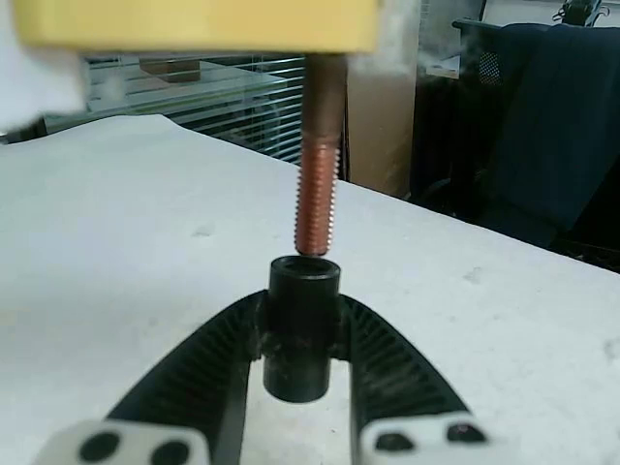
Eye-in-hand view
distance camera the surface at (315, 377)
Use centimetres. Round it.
13
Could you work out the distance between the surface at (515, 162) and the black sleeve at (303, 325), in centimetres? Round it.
43
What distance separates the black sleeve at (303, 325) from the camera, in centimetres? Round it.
12
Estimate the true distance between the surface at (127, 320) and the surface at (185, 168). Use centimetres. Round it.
27
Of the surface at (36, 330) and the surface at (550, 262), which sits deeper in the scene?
surface at (550, 262)
